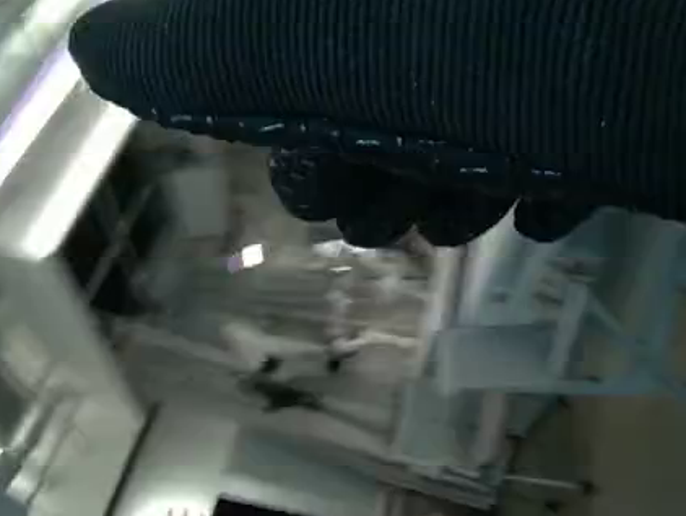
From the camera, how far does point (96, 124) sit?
324.5cm

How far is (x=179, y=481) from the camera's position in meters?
4.24

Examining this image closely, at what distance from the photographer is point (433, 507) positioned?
12.984 ft

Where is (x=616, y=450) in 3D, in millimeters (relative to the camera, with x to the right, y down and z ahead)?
(1018, 712, 2334)

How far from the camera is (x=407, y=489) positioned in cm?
403.8

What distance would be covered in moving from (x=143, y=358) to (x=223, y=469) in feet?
3.02

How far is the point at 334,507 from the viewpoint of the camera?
13.671ft

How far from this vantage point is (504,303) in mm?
1684

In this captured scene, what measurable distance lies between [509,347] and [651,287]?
370mm

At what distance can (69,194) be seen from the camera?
9.945ft

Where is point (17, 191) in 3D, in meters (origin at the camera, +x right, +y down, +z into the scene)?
(-1.464, -0.295, 3.037)

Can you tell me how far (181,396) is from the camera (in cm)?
445.1

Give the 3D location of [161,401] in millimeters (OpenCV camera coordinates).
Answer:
(-1246, 989, 4503)

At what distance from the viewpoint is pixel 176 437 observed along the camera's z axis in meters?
4.40

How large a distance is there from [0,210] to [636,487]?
9.240ft
